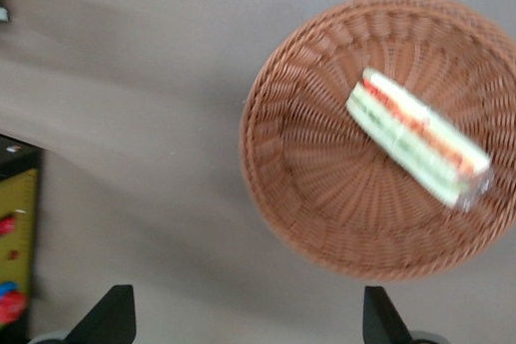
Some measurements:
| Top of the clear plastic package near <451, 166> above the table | 13.1 centimetres. |
